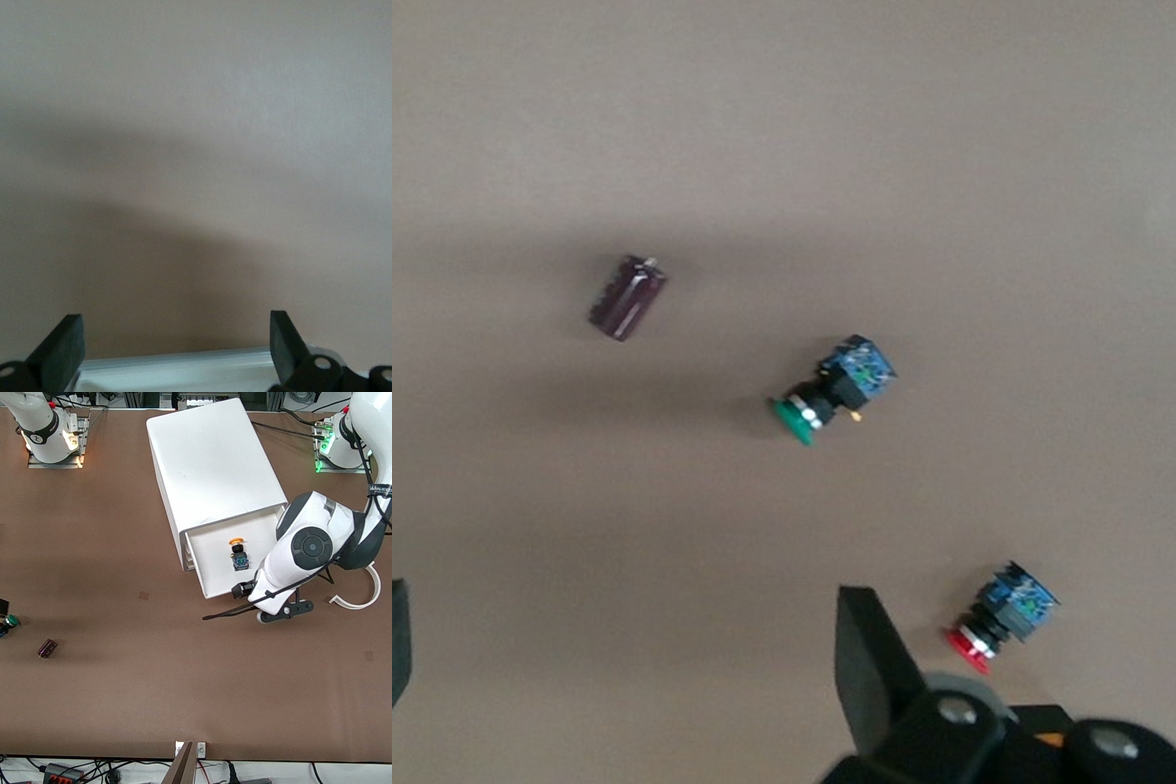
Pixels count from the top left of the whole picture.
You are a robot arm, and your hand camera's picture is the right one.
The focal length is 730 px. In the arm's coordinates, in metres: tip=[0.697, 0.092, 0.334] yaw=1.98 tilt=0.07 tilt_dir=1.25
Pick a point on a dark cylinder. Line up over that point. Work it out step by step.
Dark cylinder: pixel (627, 295)
Spot straight below the gripper: (629, 343)
Gap right in the image ~ 0.000 m
Gap up in the image ~ 0.036 m
Image right, in the arm's axes = (cos(yaw), sin(yaw)) = (cos(1.98), sin(1.98)) = (-0.398, 0.917)
Image up, in the arm's axes = (-sin(yaw), cos(yaw)) = (-0.917, -0.398)
Move = gap right * image right + gap up * image up = 0.000 * (-0.398, 0.917) + 0.036 * (-0.917, -0.398) = (-0.033, -0.014) m
Goal = tip + move = (0.697, 0.092) + (-0.033, -0.014) = (0.664, 0.078) m
Length of the move = sqrt((-0.033)**2 + (-0.014)**2) = 0.036 m
Lined up already (within 0.02 m)? 0.036 >= 0.02, so no
